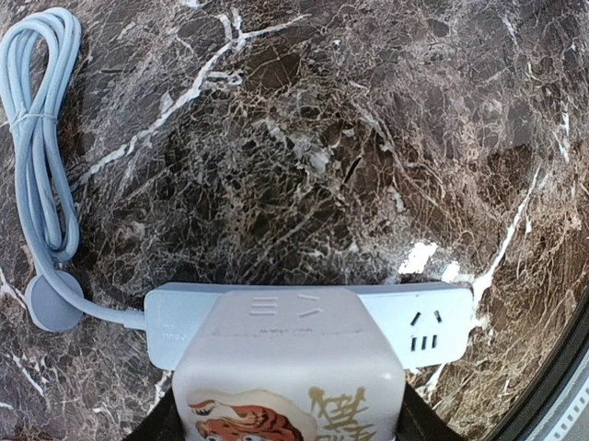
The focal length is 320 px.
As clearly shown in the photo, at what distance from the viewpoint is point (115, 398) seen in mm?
168

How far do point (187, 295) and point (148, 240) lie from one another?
0.155 feet

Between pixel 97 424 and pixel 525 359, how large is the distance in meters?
0.326

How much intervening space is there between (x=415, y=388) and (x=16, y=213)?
0.810 feet

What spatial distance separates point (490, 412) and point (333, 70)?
27.4cm

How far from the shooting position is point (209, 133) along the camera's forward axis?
0.169 metres

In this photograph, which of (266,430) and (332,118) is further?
(332,118)

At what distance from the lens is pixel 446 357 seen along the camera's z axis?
0.148 metres

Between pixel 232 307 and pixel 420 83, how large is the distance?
17.1 centimetres

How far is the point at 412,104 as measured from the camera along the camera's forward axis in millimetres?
174

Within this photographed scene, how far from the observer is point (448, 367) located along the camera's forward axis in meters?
0.177

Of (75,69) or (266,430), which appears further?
(75,69)

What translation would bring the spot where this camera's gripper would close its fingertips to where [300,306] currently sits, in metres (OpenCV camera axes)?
(0.002, -0.027, 0.006)

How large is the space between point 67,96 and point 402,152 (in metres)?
0.218

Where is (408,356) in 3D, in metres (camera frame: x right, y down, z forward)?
(0.064, 0.071, 0.147)

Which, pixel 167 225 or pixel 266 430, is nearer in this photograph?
pixel 266 430

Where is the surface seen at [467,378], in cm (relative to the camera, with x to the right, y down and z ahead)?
(12.6, 11.0, 17.8)

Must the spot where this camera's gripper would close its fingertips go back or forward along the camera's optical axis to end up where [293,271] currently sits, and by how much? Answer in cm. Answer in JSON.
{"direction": "forward", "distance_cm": 8.0}

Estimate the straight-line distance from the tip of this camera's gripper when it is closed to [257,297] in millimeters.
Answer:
34

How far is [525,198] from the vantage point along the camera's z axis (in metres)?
0.178

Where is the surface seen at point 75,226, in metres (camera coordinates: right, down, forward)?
(-0.121, 0.003, 0.153)

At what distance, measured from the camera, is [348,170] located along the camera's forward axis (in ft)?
0.566

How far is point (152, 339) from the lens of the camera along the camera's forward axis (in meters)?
0.142

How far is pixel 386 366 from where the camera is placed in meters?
0.064

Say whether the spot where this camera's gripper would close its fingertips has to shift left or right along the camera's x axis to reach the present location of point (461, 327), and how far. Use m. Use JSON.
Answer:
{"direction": "right", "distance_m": 0.093}
